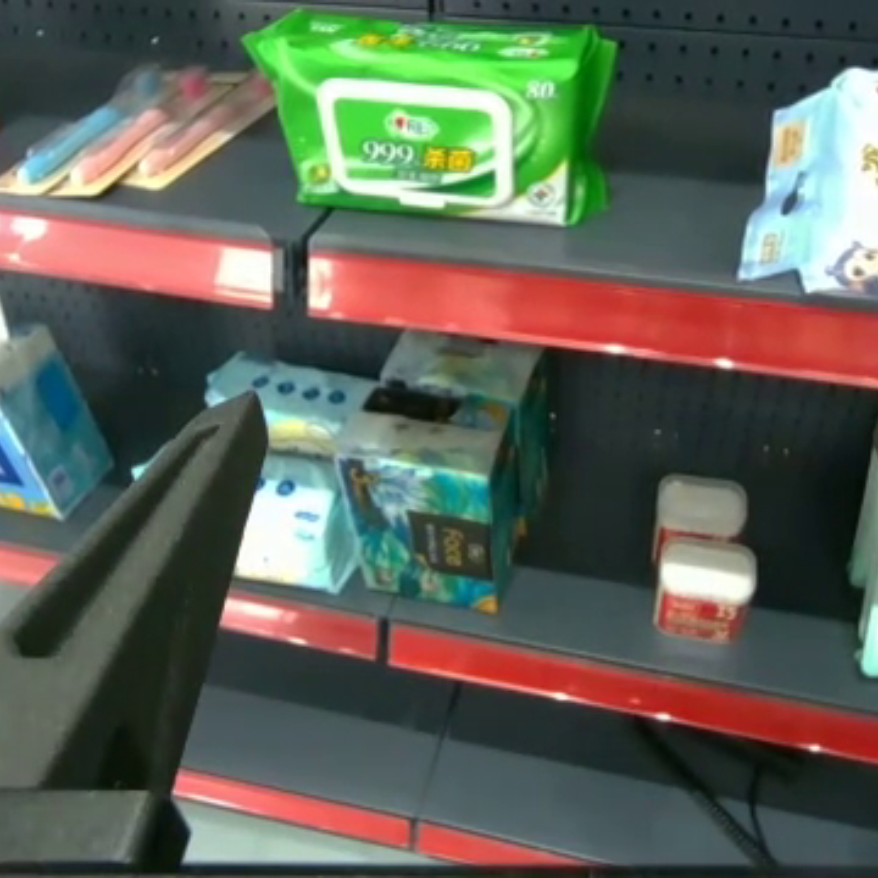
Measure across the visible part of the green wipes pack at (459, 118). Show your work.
Real size ≈ 18.6 cm
Opposite edges: (280, 108), (596, 127)
Size in the image = √((596 − 280)² + (127 − 108)²) = 317 px
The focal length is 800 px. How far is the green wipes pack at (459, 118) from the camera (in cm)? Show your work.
Distance = focal length × real size ÷ size in the image = 800 × 18.6 ÷ 317 = 46.9 cm
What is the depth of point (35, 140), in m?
0.577
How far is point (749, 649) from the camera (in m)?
0.717
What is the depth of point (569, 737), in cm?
100.3
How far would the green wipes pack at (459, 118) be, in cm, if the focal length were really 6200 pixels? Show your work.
Distance = focal length × real size ÷ size in the image = 6200 × 18.6 ÷ 317 = 363.8 cm
